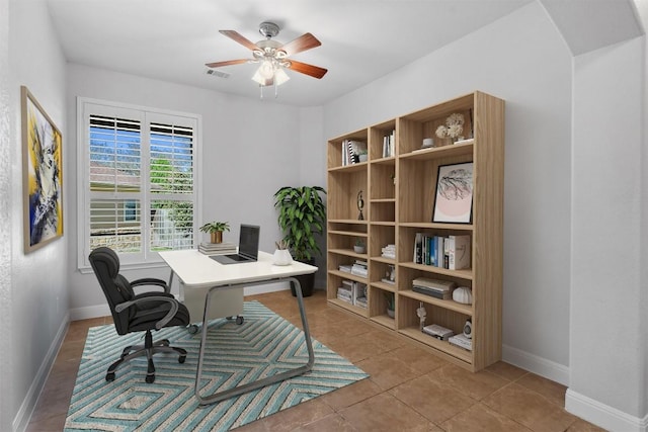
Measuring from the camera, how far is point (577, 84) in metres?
2.02

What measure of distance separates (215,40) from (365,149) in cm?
197

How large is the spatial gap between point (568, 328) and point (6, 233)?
137 inches

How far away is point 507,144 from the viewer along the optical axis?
2.76m

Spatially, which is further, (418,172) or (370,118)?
(370,118)

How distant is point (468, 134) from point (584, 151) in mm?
1088

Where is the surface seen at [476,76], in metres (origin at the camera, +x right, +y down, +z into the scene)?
(1.37, -1.26, 2.99)

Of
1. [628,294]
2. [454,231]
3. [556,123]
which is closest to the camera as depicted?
[628,294]

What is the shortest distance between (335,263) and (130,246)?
256 centimetres

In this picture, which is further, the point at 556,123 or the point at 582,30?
the point at 556,123

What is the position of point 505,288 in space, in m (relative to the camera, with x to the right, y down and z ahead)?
(1.53, 0.61, 2.78)

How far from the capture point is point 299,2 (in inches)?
102

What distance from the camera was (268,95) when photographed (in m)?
4.75

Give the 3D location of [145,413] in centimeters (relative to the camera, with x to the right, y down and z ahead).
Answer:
(-109, 121, 203)

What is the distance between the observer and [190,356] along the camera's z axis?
2.80 metres

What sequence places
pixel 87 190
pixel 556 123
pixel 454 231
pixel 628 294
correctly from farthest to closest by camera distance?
pixel 87 190
pixel 454 231
pixel 556 123
pixel 628 294

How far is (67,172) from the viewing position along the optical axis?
367 centimetres

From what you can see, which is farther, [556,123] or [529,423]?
[556,123]

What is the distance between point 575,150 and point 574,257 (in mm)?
661

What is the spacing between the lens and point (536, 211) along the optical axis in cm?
259

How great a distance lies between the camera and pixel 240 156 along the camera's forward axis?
4.79 metres

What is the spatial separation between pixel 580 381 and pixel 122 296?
119 inches

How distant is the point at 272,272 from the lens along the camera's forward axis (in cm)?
241
